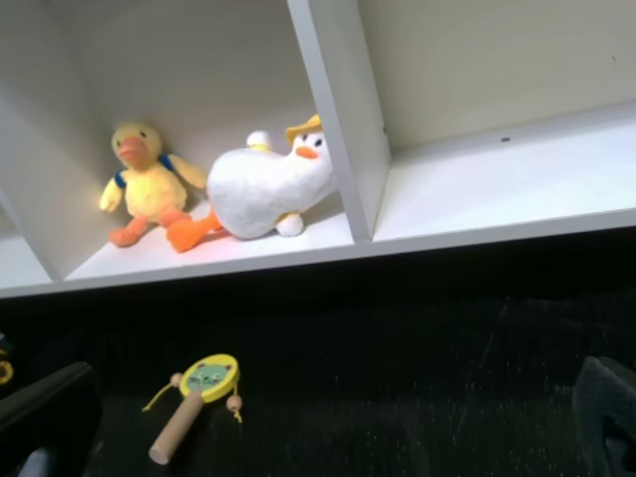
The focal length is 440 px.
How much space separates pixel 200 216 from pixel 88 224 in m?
0.133

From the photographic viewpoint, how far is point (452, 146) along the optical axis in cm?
44.5

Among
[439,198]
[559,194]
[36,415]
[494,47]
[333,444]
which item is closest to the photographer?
[36,415]

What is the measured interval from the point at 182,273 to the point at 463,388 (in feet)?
0.790

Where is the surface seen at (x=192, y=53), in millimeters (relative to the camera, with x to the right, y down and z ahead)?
(-131, -194, 451)

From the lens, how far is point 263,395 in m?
0.334

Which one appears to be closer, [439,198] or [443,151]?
[439,198]

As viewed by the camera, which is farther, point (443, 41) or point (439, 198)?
point (443, 41)

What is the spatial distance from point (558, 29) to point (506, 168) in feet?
0.487

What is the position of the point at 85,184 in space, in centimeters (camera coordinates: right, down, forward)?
(-25.5, -5.9, 46.8)

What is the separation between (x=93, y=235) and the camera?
466 millimetres

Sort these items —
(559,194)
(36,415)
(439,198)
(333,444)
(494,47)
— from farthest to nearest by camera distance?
1. (494,47)
2. (439,198)
3. (559,194)
4. (333,444)
5. (36,415)

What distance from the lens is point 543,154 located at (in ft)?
1.213

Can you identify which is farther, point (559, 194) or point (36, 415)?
point (559, 194)

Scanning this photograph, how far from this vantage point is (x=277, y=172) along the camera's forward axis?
0.344 m

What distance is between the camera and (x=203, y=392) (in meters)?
0.328

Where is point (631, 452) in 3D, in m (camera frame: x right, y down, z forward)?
(0.057, 0.039, 0.079)

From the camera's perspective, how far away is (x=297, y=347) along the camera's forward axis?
1.219ft

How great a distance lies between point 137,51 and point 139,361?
1.067 ft

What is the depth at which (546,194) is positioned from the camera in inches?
12.14

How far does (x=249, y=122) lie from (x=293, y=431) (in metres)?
0.322

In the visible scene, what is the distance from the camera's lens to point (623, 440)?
0.263ft

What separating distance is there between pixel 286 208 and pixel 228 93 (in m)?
0.187
